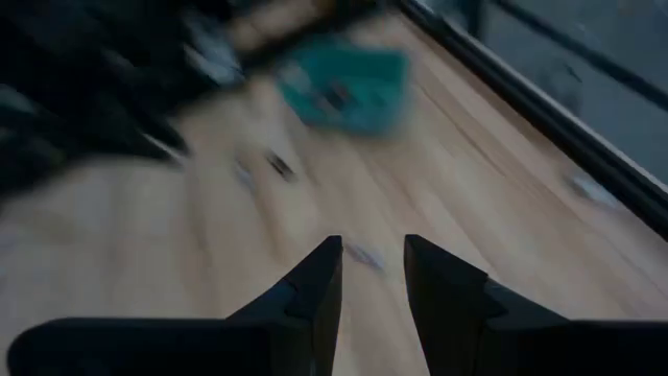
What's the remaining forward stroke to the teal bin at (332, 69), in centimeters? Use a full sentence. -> The remaining forward travel before the fingers are even with the teal bin at (332, 69) is 40.1 cm.
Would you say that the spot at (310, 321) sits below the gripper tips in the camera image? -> Yes.
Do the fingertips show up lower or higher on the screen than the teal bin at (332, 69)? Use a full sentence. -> In the frame, the fingertips appear lower than the teal bin at (332, 69).
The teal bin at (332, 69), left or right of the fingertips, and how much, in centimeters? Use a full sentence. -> For the fingers to line up with the teal bin at (332, 69), the hand should shift 1.8 cm to the left.
